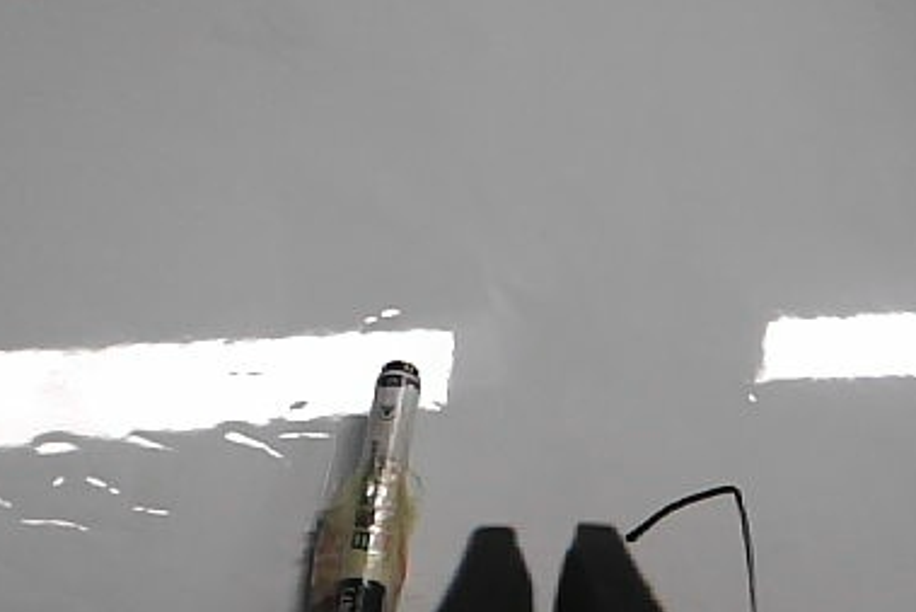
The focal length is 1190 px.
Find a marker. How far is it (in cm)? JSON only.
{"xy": [370, 569], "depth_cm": 35.5}
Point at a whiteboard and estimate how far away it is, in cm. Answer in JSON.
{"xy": [221, 78], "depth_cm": 46.4}
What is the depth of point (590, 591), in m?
0.098
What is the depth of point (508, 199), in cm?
50.6
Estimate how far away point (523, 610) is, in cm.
9.7
